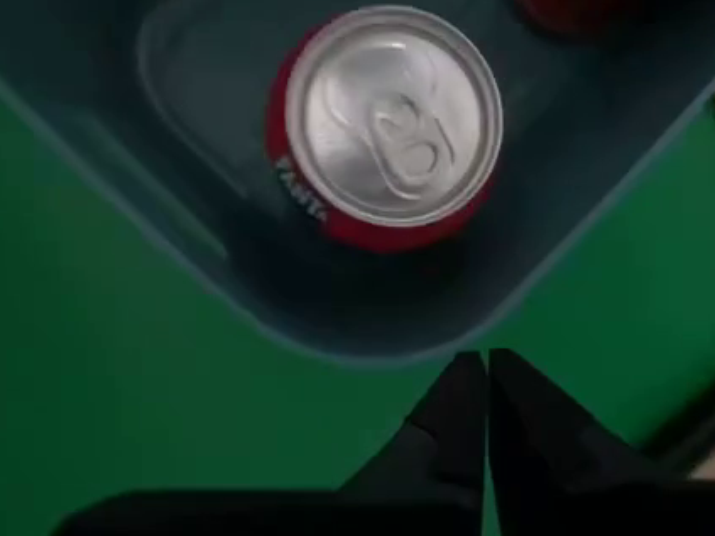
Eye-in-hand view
how far is pixel x=545, y=291 from pixel x=565, y=26 in real life
Use centimeters.
~12.9cm
Depth estimate for pixel x=29, y=207, please. Use centimeters.
~24.7cm
Work out how far pixel x=565, y=26 is from the camera's viewpoint. Use centimeters.
~25.3cm
At what distance from the camera does pixel x=300, y=457 appear (centimeters)?
~26.0cm
What is the distance between the camera and pixel x=200, y=58 (centimeters)?
~24.8cm
depth from camera for pixel x=545, y=291
Use centimeters.
~26.9cm
